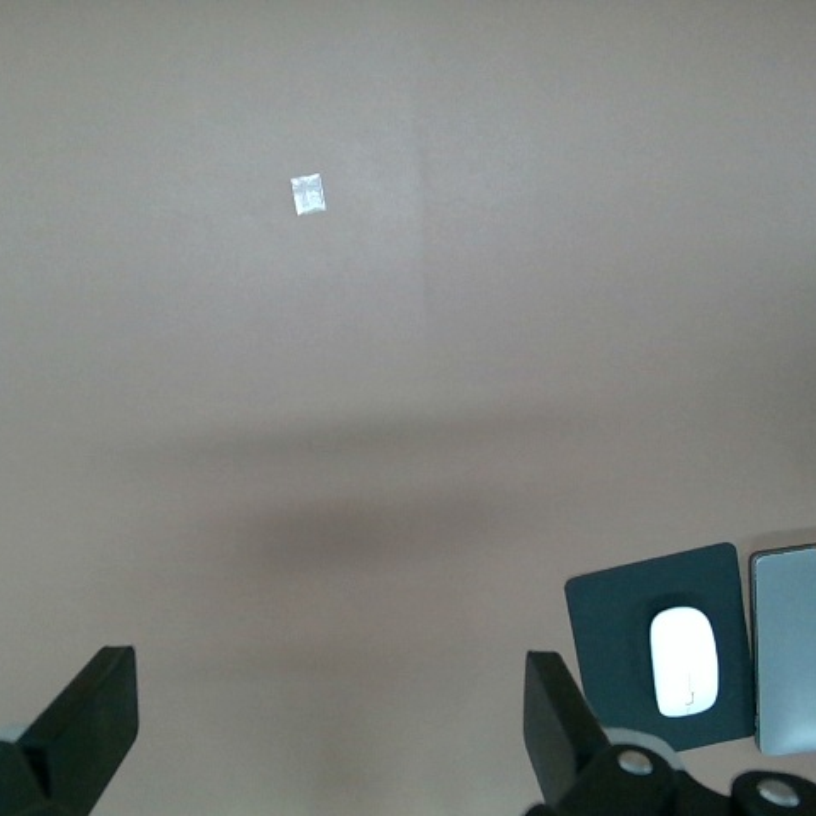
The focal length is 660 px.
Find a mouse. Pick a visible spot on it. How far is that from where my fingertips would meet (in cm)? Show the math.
Where the fingertips would meet: at (332, 664), depth ≈ 16.4 cm
Mouse: at (680, 633), depth ≈ 60.7 cm
Ahead = object depth - fingertip depth = 60.7 - 16.4 = 44.3 cm
Right of the fingertips ≈ 29.5 cm
Down from the fingertips ≈ 14.0 cm
Straight-line distance = √(ahead² + right² + down²) = √(44.3² + 29.5² + 14.0²) = 55.0 cm
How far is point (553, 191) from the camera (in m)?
0.55
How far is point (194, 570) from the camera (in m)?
0.60
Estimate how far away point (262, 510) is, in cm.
59.3
